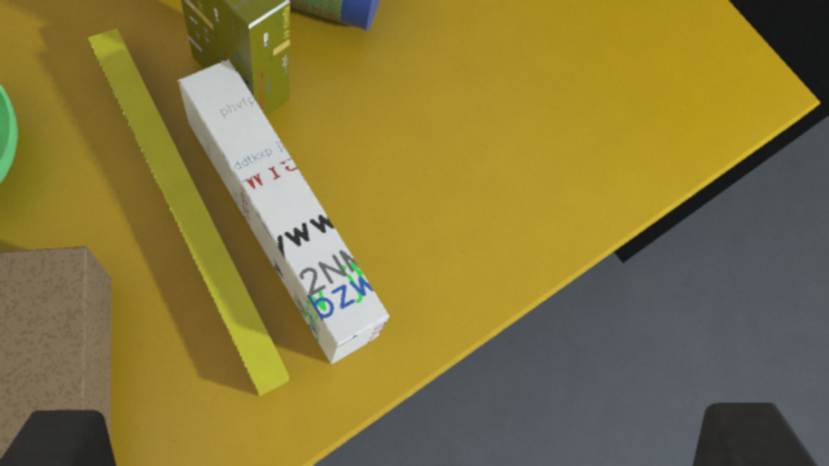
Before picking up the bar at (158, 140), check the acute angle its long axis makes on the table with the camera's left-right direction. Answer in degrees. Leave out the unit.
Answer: 61
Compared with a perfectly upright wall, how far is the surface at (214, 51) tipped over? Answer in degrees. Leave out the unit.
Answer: 0
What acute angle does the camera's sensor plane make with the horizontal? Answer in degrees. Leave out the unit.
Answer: 23
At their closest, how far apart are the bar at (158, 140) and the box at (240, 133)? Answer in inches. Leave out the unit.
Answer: 0.5
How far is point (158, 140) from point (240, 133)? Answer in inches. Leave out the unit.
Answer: 2.0
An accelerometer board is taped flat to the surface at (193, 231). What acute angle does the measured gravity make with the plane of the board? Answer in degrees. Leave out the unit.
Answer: 90
